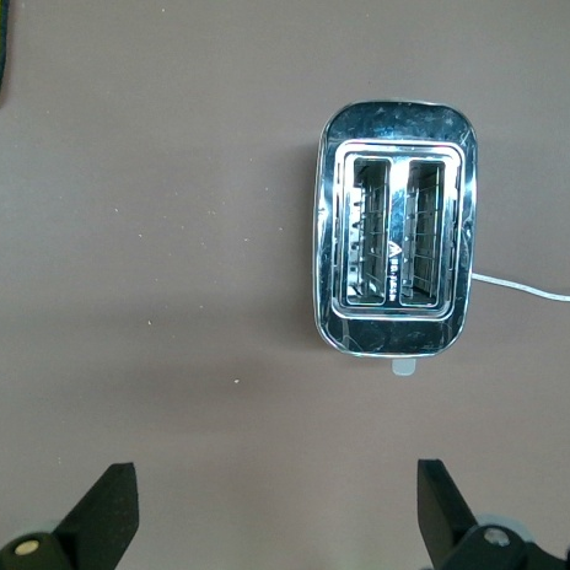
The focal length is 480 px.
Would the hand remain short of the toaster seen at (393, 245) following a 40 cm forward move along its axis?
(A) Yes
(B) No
B

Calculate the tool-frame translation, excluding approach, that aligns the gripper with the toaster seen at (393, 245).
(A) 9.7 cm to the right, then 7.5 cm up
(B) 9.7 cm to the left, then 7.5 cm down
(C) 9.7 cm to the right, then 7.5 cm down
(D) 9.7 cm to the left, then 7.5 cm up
A

